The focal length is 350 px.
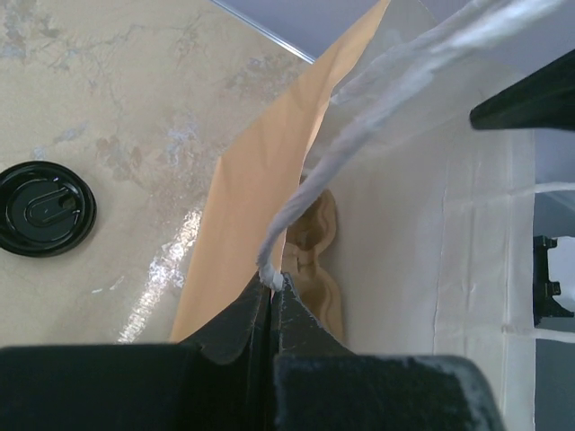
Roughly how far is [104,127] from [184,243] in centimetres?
16.6

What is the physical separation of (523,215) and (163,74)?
0.433 metres

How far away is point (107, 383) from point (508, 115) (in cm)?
15.9

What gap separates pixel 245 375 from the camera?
0.053 meters

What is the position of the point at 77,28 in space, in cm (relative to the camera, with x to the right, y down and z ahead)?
(-26.8, -23.6, 43.0)

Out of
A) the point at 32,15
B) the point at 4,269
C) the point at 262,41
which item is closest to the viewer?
the point at 4,269

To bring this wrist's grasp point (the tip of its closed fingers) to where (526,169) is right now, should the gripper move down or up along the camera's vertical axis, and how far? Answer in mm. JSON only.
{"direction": "up", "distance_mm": 53}

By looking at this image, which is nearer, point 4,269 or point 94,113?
point 4,269

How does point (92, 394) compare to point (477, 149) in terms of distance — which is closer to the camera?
point (92, 394)

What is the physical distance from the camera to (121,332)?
1.123 feet

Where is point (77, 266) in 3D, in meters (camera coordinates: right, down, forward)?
(-0.216, 0.048, 0.348)

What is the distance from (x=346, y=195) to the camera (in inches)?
12.76

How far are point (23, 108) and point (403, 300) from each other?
0.435 meters

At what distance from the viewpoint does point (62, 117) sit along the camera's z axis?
39.0 cm

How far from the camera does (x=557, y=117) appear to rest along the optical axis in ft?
0.443

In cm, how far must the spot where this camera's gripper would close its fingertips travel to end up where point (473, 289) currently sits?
12.3

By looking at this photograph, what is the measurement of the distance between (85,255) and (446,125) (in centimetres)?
35.2

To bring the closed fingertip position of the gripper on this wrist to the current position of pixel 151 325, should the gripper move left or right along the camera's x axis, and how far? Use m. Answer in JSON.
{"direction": "left", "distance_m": 0.136}

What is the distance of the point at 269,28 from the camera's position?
22.53 inches

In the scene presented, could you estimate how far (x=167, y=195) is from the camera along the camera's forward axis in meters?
0.401

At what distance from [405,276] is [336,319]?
0.068 metres

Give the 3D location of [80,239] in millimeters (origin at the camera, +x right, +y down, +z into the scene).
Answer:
(-207, 20, 338)

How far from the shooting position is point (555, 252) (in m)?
0.342

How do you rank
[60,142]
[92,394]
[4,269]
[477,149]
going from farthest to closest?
1. [60,142]
2. [4,269]
3. [477,149]
4. [92,394]

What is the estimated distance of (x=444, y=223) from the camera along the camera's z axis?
0.232 m

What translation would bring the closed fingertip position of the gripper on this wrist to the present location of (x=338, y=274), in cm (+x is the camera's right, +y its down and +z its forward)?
(4.7, 2.4, 15.6)

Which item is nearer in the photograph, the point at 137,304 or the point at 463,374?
the point at 463,374
